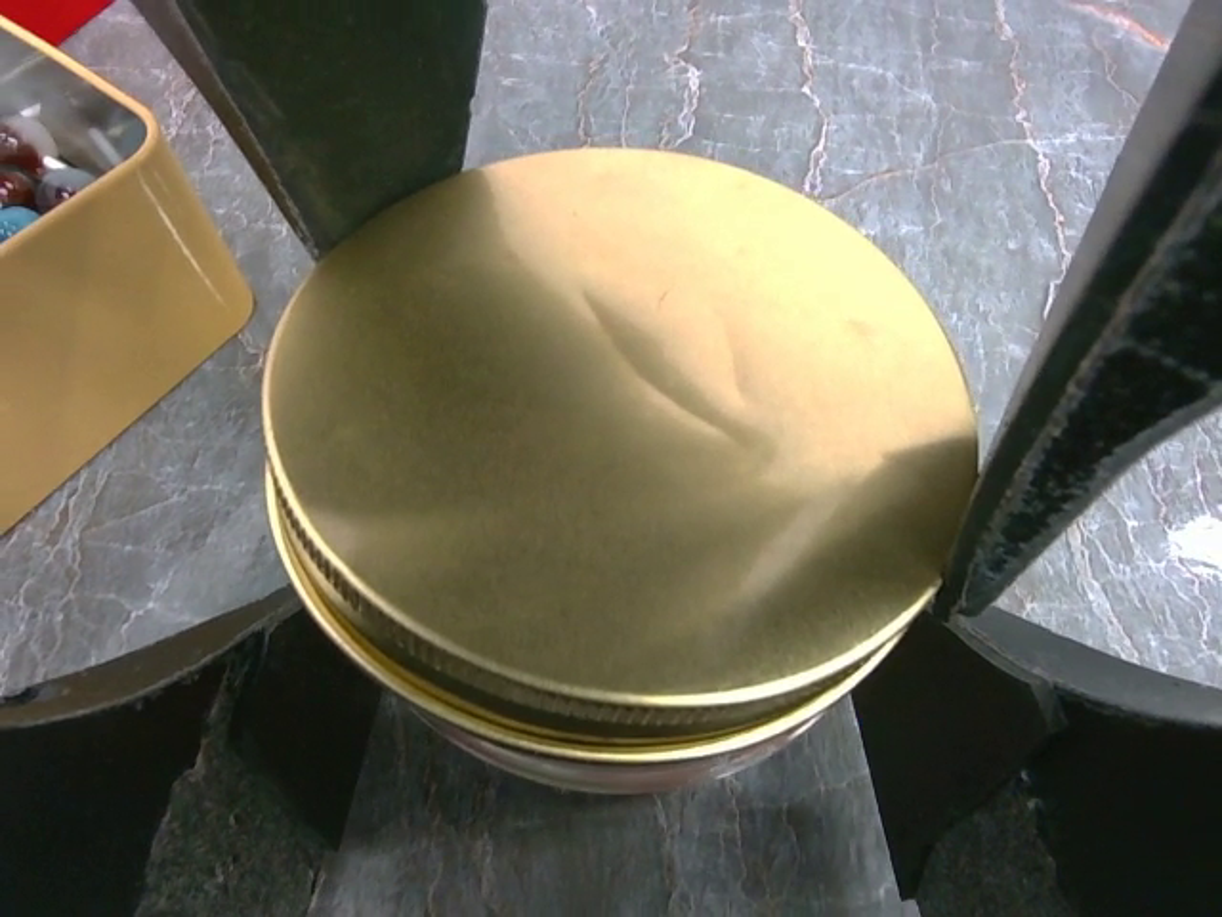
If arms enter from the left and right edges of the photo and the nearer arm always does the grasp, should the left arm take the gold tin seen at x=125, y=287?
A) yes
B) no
A
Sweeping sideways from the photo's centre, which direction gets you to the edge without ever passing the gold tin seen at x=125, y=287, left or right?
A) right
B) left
A
